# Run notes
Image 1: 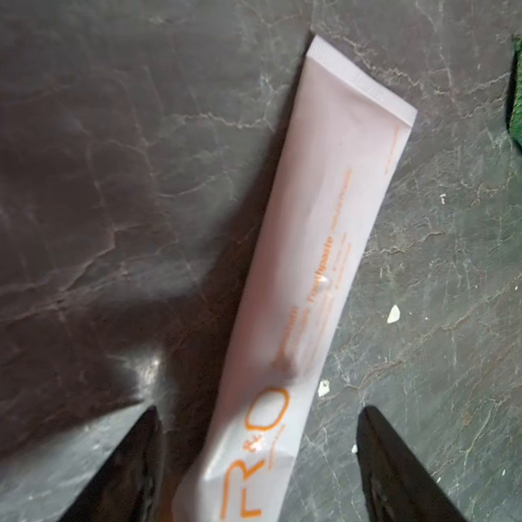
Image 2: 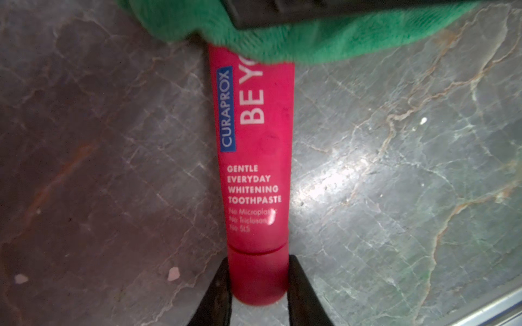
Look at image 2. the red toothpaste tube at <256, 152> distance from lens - 73mm
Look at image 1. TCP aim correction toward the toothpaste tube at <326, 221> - right 22mm, then up 37mm
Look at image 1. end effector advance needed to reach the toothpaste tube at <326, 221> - 43mm
